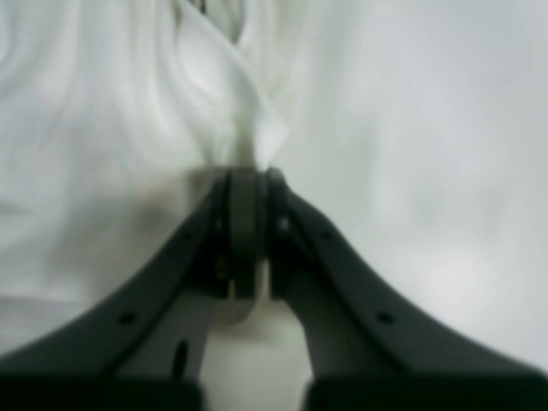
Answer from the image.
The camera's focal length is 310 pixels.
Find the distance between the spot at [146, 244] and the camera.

128mm.

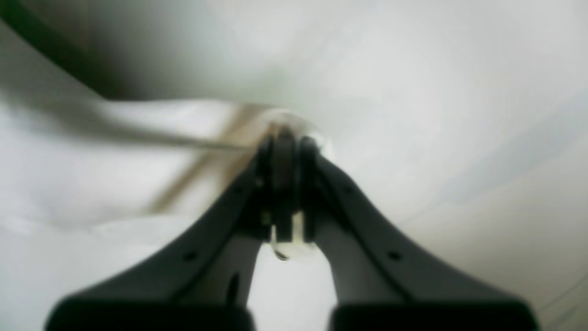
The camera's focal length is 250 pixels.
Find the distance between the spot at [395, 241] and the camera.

63mm.

